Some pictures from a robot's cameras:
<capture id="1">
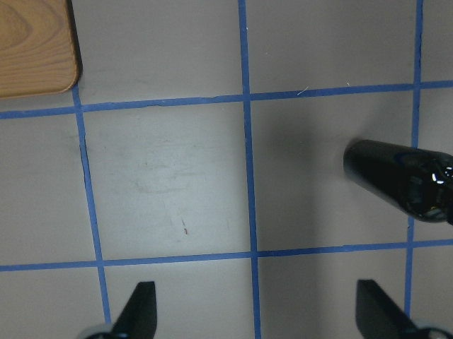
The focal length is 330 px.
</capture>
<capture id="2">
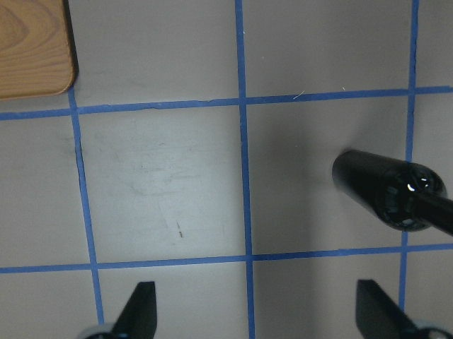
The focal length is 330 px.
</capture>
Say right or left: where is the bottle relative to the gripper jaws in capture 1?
Right
